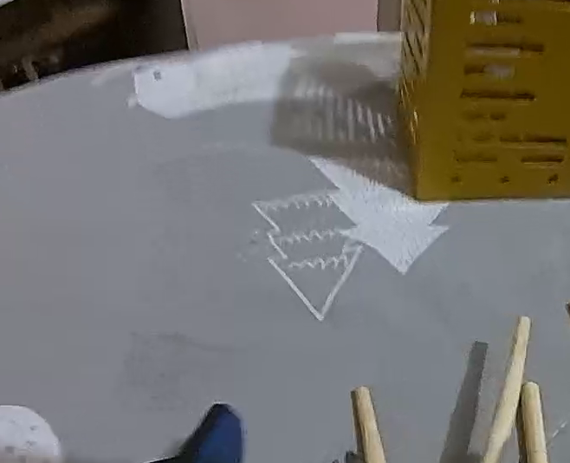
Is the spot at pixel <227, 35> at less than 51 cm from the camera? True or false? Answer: false
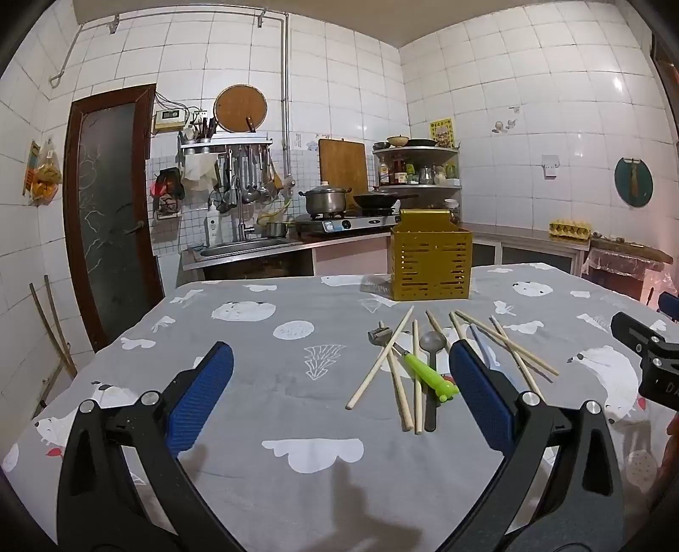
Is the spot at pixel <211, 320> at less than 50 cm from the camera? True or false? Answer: true
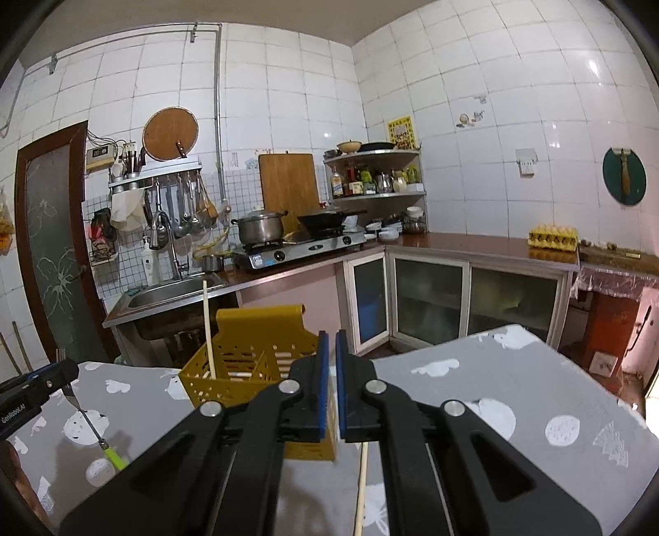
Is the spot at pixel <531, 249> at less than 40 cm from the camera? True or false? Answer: false
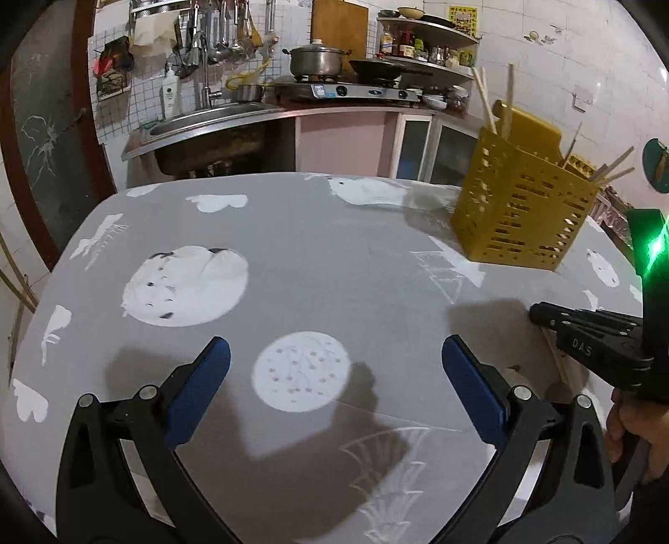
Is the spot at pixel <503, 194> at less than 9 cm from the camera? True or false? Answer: false
